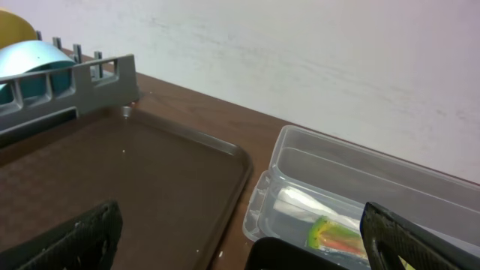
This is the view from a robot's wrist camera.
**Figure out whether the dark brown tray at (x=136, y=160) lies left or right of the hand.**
left

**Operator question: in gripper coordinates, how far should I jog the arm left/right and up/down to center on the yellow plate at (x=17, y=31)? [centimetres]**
30.6 to the left and 6.2 up

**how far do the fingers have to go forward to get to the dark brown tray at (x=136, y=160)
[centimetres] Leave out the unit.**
24.2

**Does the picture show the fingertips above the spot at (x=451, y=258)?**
yes

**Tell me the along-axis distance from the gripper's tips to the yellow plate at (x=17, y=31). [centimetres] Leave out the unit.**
28.8

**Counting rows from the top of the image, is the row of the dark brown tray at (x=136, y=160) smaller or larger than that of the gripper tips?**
smaller

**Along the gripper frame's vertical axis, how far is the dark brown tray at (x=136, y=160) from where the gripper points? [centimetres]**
11.6 down

